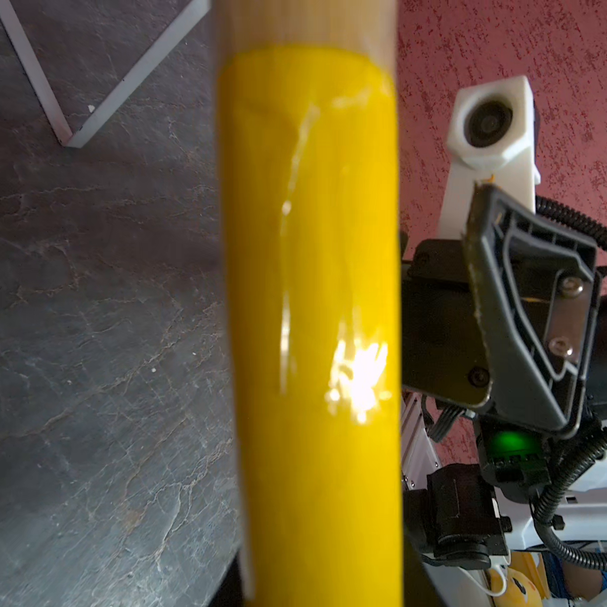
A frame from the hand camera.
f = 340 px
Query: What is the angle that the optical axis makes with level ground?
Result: 30°.
